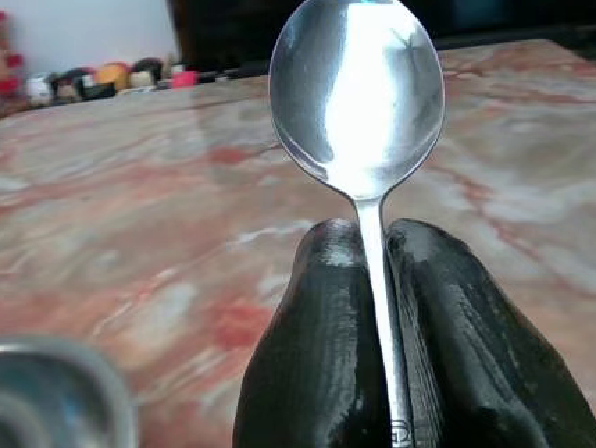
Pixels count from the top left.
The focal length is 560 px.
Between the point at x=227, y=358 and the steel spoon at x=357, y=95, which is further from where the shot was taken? the point at x=227, y=358
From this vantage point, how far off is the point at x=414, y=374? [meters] about 0.072 meters
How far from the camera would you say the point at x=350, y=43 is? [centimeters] about 12.1 centimeters
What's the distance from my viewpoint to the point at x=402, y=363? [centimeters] about 7.7 centimeters
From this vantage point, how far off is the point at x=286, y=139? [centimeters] about 12.2 centimeters
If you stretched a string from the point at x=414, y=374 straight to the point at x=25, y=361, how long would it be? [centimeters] about 20.8 centimeters
